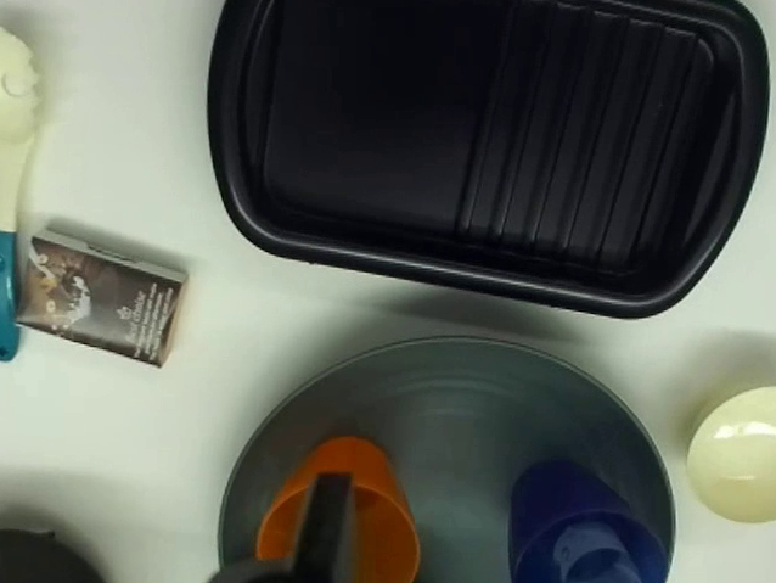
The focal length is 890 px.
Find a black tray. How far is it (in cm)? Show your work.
Position in the image: (392, 94)
Edge pixels: (210, 68), (757, 168)
Size in pixels = sqrt((757 - 210)**2 + (168 - 68)**2) = 556 px
Real size ~ 25.5 cm
Distance = focal length * real size / size in pixels = 890 * 25.5 / 556 = 40.8 cm
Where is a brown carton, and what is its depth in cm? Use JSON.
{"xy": [97, 297], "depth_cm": 44.2}
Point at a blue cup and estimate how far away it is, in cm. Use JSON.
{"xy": [543, 497], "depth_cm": 46.4}
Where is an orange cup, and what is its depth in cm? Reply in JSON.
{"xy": [384, 547], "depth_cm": 45.2}
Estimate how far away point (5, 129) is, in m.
0.416
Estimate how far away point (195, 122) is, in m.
0.428
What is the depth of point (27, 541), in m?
0.497
